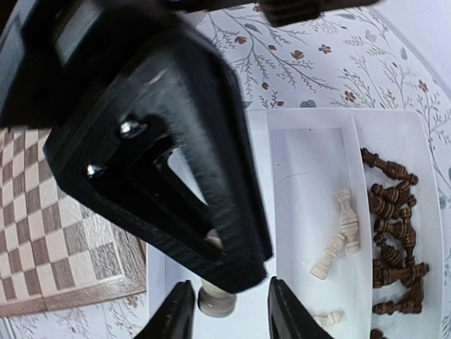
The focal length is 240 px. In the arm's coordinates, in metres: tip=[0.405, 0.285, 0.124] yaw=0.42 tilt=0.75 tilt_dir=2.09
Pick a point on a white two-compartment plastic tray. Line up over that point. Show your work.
White two-compartment plastic tray: pixel (306, 148)
Spot straight below the gripper: (229, 290)
Offset right in the image ≈ 0.067 m
Offset up in the image ≈ 0.106 m
Image right, in the arm's axes = (cos(yaw), sin(yaw)) = (cos(0.42), sin(0.42)) = (0.913, 0.408)
Image up, in the arm's axes = (-sin(yaw), cos(yaw)) = (-0.408, 0.913)
Move = offset right × image right + offset up × image up = 0.067 × (0.913, 0.408) + 0.106 × (-0.408, 0.913) = (0.018, 0.124) m
New position = tip + move = (0.405, 0.285) + (0.018, 0.124) = (0.423, 0.409) m
Distance to move = √(0.018² + 0.124²) = 0.125 m
Lined up before the move (within 0.02 m)? 0.125 ≥ 0.02, so no
